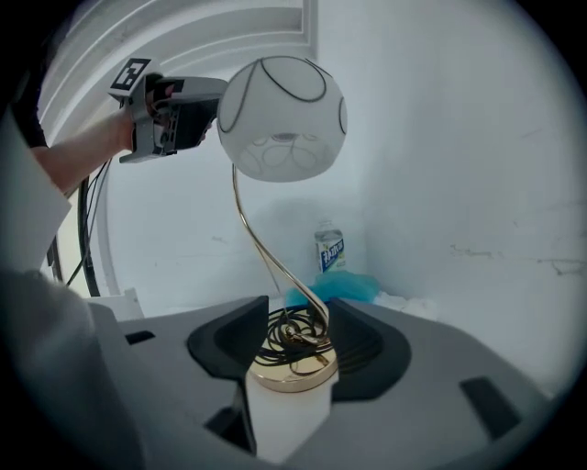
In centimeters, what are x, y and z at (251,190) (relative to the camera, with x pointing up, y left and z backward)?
(10.4, 10.8, -32.6)

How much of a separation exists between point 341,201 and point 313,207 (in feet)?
0.250

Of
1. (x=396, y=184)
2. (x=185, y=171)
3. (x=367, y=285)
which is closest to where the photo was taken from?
(x=396, y=184)

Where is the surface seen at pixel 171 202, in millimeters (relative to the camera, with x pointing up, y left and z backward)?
(84, 344, -305)

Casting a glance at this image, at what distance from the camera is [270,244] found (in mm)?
336

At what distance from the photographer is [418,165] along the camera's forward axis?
158mm

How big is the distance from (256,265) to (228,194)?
193 mm

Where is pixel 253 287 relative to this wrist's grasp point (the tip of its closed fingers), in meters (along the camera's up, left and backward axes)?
(-0.091, 0.102, -0.231)

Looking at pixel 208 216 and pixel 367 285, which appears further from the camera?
pixel 208 216

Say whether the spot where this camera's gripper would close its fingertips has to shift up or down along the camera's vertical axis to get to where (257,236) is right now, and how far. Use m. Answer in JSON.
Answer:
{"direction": "up", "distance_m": 0.043}

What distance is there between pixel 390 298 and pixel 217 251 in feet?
1.326

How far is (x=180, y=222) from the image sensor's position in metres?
0.311

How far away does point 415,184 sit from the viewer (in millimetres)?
172

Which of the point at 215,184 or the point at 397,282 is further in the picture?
the point at 215,184

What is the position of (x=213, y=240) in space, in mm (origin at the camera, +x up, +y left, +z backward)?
(-19, 211, -324)

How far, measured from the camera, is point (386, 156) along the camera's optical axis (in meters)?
0.218

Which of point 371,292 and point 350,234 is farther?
point 350,234

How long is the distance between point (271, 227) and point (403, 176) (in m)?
0.293

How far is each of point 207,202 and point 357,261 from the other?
41.5 cm

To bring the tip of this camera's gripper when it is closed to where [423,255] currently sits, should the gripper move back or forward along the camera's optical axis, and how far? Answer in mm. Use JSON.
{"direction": "forward", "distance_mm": 70}

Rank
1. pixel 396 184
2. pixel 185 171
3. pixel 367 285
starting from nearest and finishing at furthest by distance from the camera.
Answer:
pixel 396 184, pixel 367 285, pixel 185 171

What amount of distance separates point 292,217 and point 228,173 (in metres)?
0.197

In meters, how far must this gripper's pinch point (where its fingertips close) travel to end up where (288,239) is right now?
0.236

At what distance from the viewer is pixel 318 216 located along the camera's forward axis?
342mm

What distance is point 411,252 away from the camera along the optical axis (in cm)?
20.0

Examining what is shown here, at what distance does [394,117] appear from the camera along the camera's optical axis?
0.168 m

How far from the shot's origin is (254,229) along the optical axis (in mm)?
331
